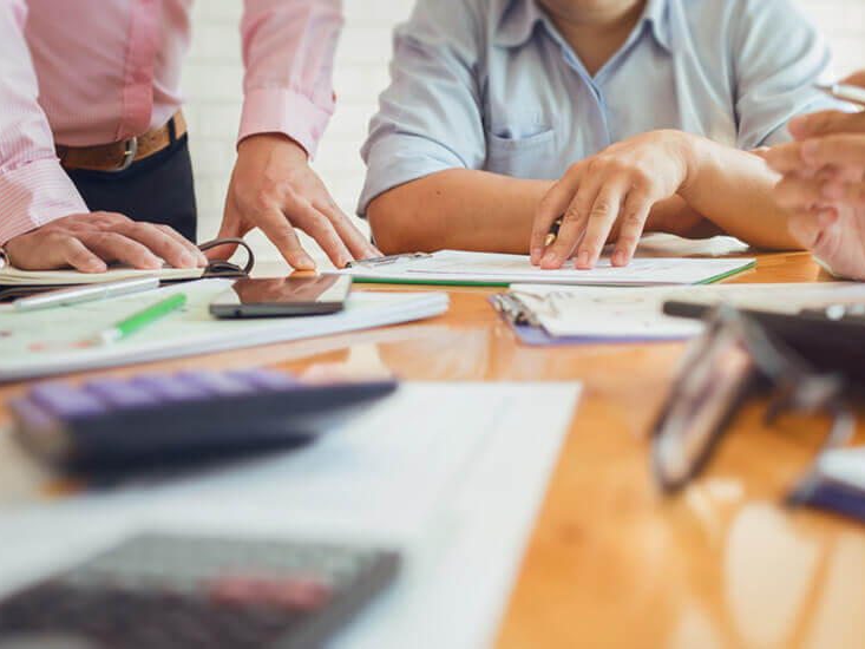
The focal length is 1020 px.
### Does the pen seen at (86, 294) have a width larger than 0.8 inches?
nope

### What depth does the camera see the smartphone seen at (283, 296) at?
25.5 inches

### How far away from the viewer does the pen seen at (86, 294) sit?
26.0 inches

